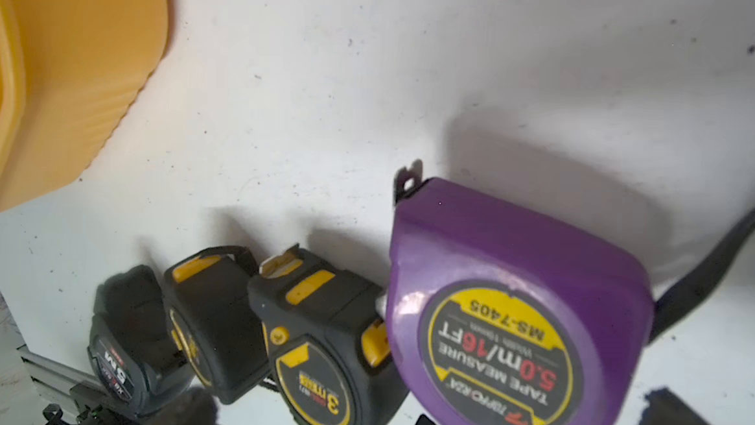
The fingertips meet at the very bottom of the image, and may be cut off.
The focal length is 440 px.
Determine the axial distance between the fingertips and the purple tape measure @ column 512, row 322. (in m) 0.016 meters more.
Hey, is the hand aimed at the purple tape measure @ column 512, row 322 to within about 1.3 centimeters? no
